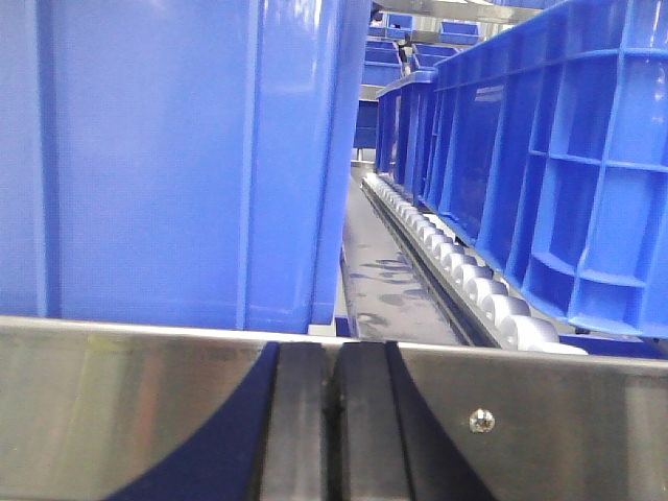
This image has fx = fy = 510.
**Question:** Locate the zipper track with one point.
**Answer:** The camera can't see the zipper track from here.

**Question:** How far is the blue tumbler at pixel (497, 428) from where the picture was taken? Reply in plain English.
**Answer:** The camera can't see the blue tumbler from here.

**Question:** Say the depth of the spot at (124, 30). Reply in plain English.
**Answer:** The image puts the spot at (124, 30) at a depth of 19.1 centimeters.

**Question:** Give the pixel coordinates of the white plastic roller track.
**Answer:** (464, 273)

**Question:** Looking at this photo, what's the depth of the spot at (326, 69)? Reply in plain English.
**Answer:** The spot at (326, 69) has a depth from the camera of 20.5 centimeters.

